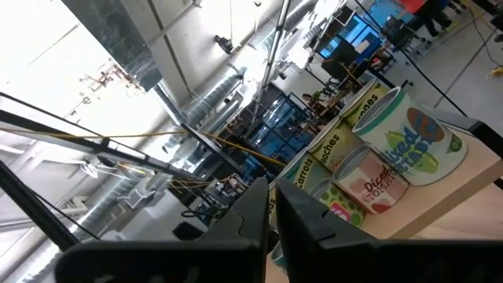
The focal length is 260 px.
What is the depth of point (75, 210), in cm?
365.1
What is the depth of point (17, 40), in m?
1.839
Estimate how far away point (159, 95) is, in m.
3.506
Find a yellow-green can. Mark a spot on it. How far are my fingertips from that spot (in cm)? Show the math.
Where the fingertips would meet: at (274, 186), depth ≈ 10.9 cm
Yellow-green can: at (372, 91), depth ≈ 32.1 cm
Ahead = object depth − fingertip depth = 32.1 − 10.9 = 21.2 cm
Right of the fingertips ≈ 14.6 cm
Down from the fingertips ≈ -8.4 cm
Total distance = √(ahead² + right² + down²) = √(21.2² + 14.6² + (-8.4)²) = 27.1 cm
